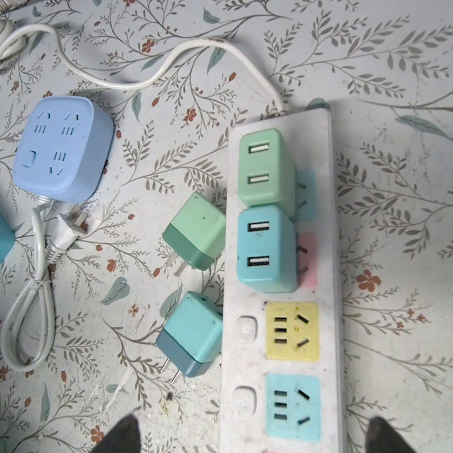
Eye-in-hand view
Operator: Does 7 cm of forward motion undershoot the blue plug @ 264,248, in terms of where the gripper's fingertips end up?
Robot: Yes.
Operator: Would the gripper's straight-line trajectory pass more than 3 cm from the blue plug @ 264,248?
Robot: No.
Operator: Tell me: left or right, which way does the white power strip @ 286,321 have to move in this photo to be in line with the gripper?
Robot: left
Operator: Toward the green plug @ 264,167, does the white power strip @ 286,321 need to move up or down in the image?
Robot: up
